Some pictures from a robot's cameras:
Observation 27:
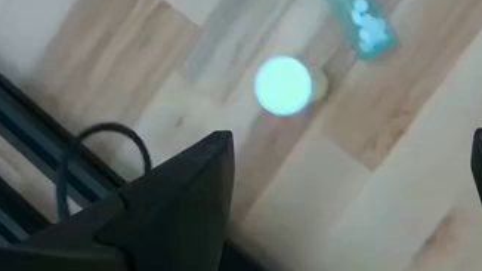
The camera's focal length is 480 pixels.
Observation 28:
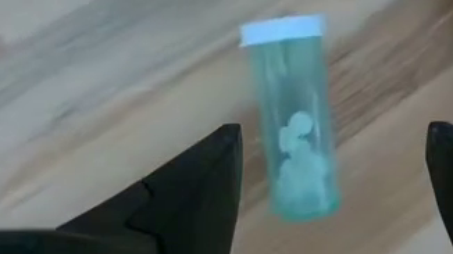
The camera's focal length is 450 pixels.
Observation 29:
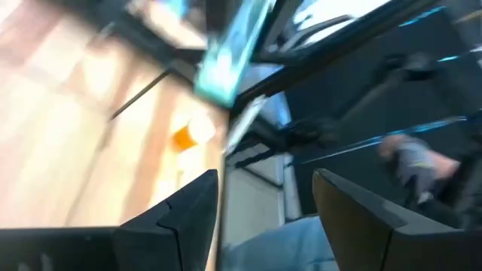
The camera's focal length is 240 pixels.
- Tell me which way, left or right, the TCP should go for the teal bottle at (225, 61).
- left
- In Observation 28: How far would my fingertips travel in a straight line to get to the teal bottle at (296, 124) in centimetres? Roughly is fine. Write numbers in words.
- four centimetres
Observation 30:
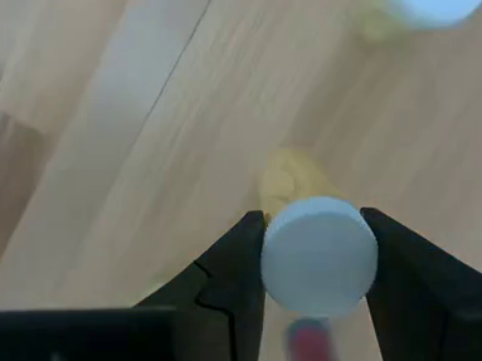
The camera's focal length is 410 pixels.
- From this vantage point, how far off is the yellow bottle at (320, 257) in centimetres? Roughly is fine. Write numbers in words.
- nine centimetres
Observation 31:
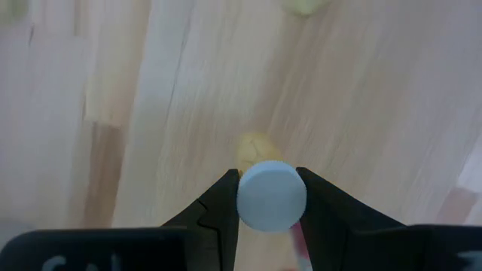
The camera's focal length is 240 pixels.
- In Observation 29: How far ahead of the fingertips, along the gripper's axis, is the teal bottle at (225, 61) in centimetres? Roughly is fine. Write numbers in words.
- three centimetres
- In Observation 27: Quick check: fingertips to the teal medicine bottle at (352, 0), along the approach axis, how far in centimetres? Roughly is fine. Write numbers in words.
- sixteen centimetres
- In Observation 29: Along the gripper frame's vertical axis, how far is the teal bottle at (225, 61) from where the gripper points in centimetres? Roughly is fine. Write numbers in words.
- up five centimetres
